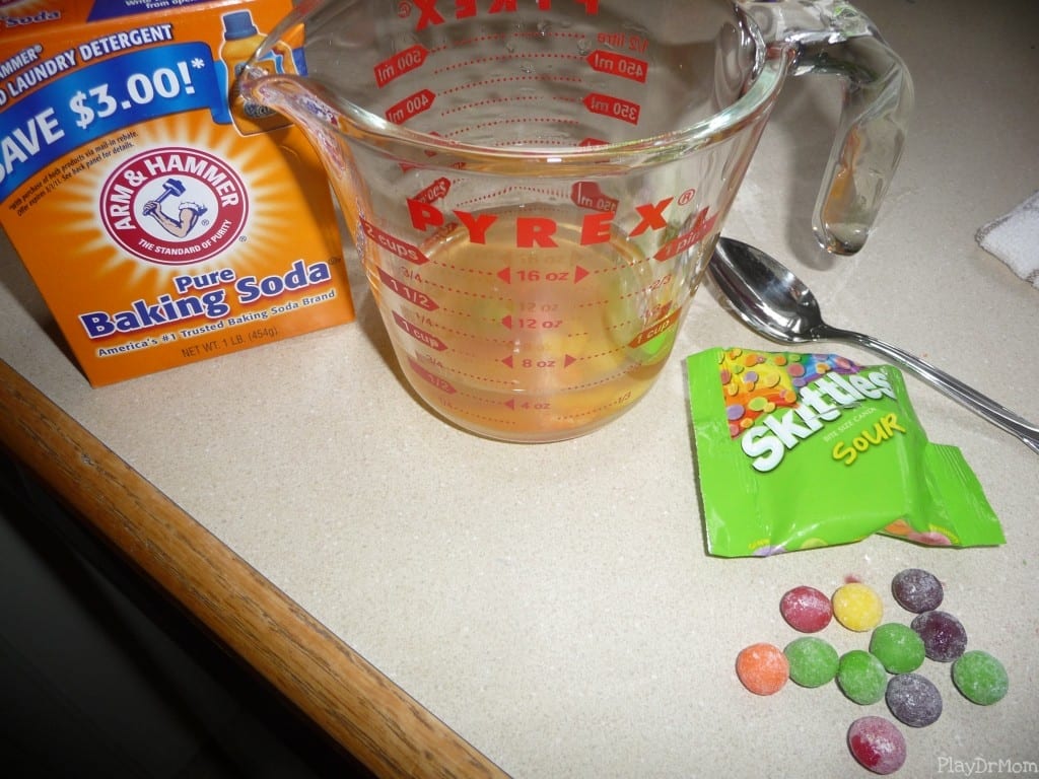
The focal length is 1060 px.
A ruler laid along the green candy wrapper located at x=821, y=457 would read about 8.7cm.
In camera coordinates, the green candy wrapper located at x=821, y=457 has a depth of 28.6cm.
